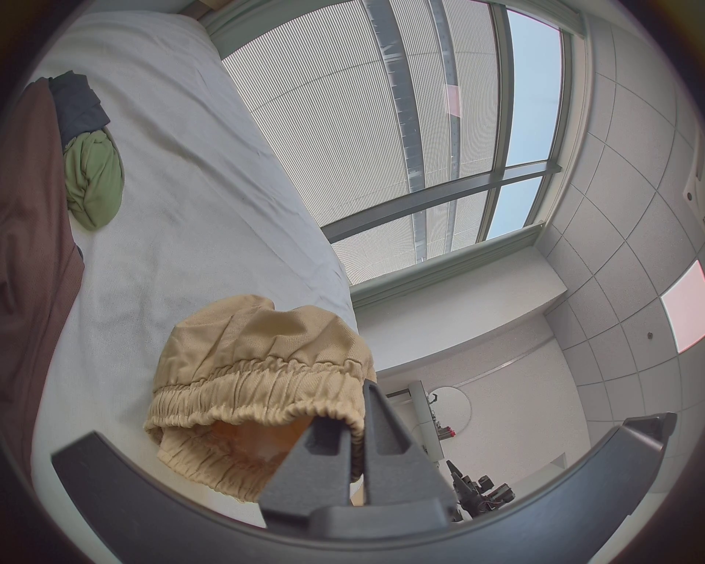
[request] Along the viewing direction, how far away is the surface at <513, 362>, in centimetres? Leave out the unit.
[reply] 204.0
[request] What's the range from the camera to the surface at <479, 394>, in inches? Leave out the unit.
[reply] 80.0
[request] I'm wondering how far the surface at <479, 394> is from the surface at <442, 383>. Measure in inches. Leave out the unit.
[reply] 21.5
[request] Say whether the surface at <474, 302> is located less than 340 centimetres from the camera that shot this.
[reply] yes
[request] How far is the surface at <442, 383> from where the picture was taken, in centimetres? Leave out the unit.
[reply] 224.5
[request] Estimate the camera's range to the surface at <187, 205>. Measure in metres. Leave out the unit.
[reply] 0.273
